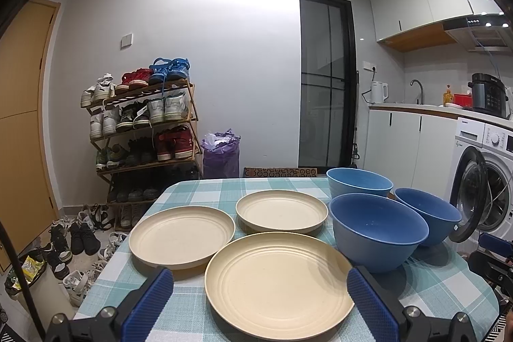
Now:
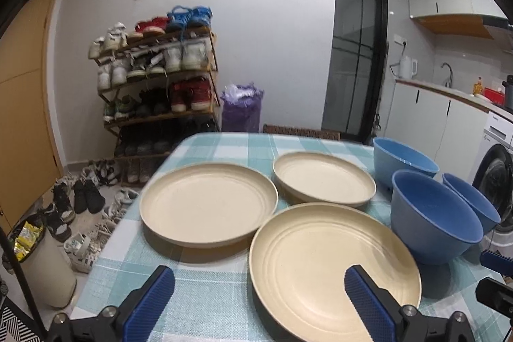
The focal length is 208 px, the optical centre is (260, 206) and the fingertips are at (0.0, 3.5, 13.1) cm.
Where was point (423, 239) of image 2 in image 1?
[360, 252]
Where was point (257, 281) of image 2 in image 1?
[210, 290]
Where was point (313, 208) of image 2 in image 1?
[264, 236]
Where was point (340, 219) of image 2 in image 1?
[289, 244]
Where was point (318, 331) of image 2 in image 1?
[259, 327]
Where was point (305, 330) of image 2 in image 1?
[249, 327]
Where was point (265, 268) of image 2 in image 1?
[220, 283]
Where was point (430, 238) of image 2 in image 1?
[366, 249]
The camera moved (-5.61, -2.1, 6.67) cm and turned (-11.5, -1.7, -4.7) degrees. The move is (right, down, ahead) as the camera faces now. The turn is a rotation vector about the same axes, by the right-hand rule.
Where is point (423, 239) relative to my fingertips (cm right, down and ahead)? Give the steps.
Match in image 1: (360, 252)
Lens distortion: too large to triangulate
Estimated depth ~ 18.2 cm
Right of the camera ~ 18.6 cm
Down from the camera ~ 3.8 cm
From the fingertips = (right, down, depth) - fingertips = (18.6, 3.8, 18.2) - (0.0, 3.5, 13.1) = (18.6, 0.3, 5.1) cm
Between the fingers? no
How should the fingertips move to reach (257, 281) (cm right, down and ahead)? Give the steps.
Match in image 1: (210, 290)
Lens distortion: too large to triangulate
Estimated depth ~ 18.0 cm
Right of the camera ~ -0.3 cm
Down from the camera ~ 6.8 cm
From the fingertips = (right, down, depth) - fingertips = (-0.3, 6.8, 18.0) - (0.0, 3.5, 13.1) = (-0.3, 3.3, 4.9) cm
Between the fingers? no
